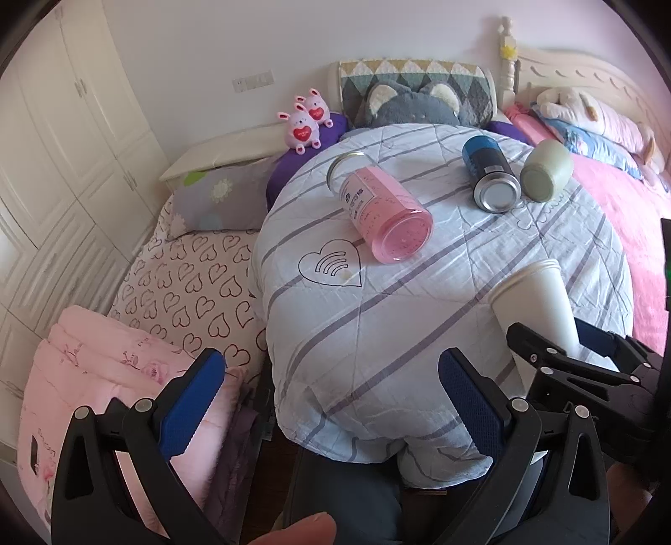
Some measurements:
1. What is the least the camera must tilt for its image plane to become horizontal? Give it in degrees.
roughly 39 deg
